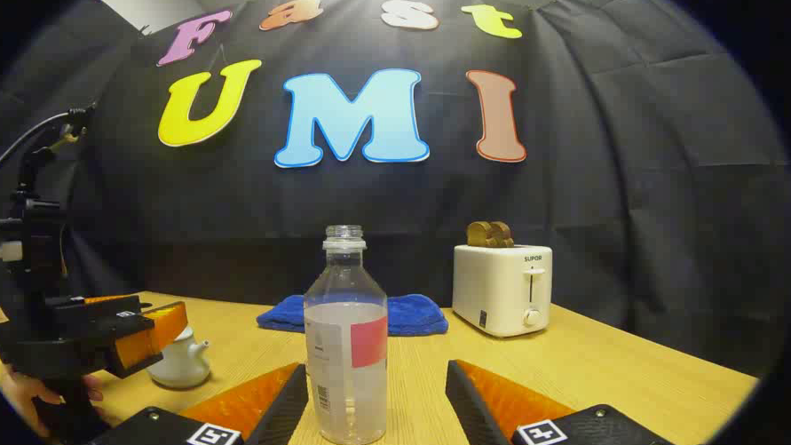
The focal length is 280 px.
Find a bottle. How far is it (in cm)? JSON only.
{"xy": [346, 298], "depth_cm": 17.1}
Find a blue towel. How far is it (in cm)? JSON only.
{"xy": [417, 319], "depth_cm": 49.5}
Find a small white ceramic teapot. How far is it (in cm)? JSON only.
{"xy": [180, 372], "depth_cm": 22.3}
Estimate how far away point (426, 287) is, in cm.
61.9
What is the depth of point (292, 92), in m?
0.588
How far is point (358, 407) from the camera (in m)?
0.173
